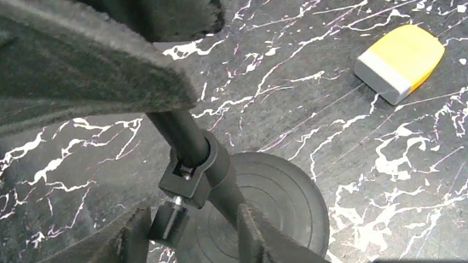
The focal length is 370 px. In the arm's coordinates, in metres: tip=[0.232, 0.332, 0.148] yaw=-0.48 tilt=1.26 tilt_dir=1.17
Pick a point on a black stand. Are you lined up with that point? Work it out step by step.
Black stand: at (251, 178)
Going straight down, the gripper lands at: (191, 209)
Gap right in the image ~ 0.011 m
Gap up in the image ~ 0.057 m
Image right, in the arm's axes = (cos(yaw), sin(yaw)) = (cos(-0.48), sin(-0.48)) = (0.887, -0.462)
Image up, in the arm's axes = (-sin(yaw), cos(yaw)) = (0.462, 0.887)
Move = gap right * image right + gap up * image up = 0.011 * (0.887, -0.462) + 0.057 * (0.462, 0.887) = (0.036, 0.045) m
Goal = tip + move = (0.232, 0.332) + (0.036, 0.045) = (0.268, 0.377) m
Distance to move = sqrt(0.036**2 + 0.045**2) = 0.058 m
Lined up (within 0.02 m)? 0.058 >= 0.02, so no
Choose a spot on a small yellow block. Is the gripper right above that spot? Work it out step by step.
Small yellow block: at (395, 66)
Going straight down, the gripper lands at: (191, 209)
Gap right in the image ~ 0.122 m
Gap up in the image ~ 0.125 m
Image right, in the arm's axes = (cos(yaw), sin(yaw)) = (cos(-0.48), sin(-0.48)) = (0.887, -0.462)
Image up, in the arm's axes = (-sin(yaw), cos(yaw)) = (0.462, 0.887)
Move = gap right * image right + gap up * image up = 0.122 * (0.887, -0.462) + 0.125 * (0.462, 0.887) = (0.166, 0.055) m
Goal = tip + move = (0.232, 0.332) + (0.166, 0.055) = (0.398, 0.387) m
Distance to move = sqrt(0.166**2 + 0.055**2) = 0.175 m
Lined up (within 0.02 m)? 0.175 >= 0.02, so no
